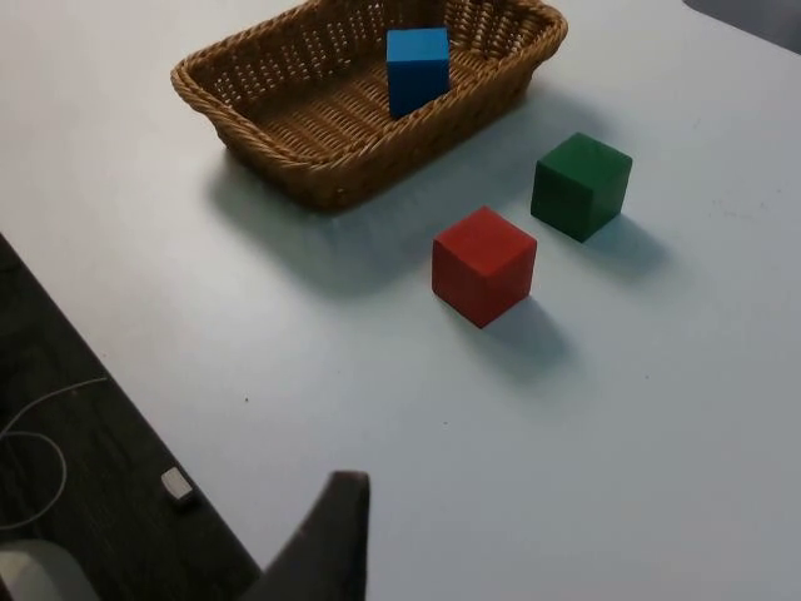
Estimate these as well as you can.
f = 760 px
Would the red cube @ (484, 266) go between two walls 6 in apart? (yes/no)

Yes.

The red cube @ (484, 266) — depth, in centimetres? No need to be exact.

~48 cm.

